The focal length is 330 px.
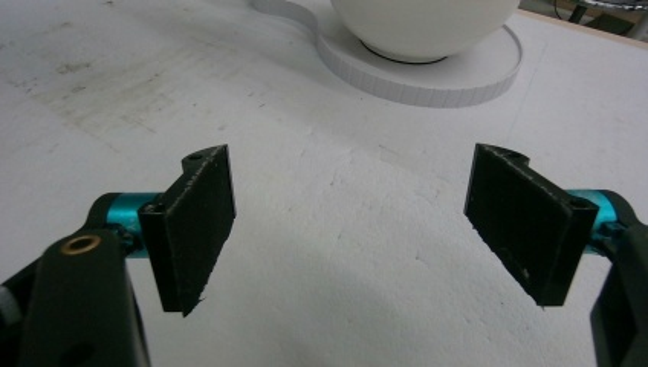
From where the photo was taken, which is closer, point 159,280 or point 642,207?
point 159,280

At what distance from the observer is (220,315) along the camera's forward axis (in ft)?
0.439

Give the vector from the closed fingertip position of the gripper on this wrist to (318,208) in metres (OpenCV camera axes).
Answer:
(-0.011, 0.007, 0.059)

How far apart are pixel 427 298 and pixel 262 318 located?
0.070 meters

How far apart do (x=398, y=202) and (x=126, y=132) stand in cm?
16.5

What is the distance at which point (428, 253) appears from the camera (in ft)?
0.518

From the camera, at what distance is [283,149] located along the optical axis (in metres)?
0.198

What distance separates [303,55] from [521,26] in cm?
22.7

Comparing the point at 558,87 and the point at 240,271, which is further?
the point at 558,87

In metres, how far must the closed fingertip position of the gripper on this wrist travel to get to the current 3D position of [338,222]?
0.056

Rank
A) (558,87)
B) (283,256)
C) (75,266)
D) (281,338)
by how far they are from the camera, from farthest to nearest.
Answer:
(558,87)
(283,256)
(281,338)
(75,266)

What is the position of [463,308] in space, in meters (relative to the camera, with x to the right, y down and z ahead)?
(0.060, 0.053, 0.141)

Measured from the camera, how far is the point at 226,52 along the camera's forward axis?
263mm

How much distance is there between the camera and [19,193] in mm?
166

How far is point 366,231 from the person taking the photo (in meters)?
0.164

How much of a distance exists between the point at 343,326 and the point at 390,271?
0.109ft

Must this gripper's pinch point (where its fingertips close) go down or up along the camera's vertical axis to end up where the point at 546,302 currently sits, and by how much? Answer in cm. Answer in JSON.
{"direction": "down", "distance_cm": 2.3}

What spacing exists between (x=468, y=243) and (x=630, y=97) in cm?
21.3

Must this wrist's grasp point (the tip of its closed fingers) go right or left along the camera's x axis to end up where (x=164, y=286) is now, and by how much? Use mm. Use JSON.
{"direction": "left", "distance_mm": 45}

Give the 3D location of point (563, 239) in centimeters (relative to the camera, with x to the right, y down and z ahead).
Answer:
(5.5, 1.3, 7.5)

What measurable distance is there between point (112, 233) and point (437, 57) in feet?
0.742

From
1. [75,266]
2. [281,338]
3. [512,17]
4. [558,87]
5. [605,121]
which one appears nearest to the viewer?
[75,266]

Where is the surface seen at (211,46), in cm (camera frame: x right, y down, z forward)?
(-9.1, -11.1, 26.8)

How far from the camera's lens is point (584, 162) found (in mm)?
204

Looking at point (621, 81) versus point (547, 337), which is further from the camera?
point (621, 81)

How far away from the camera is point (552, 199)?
77mm

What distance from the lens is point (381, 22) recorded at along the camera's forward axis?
0.208m
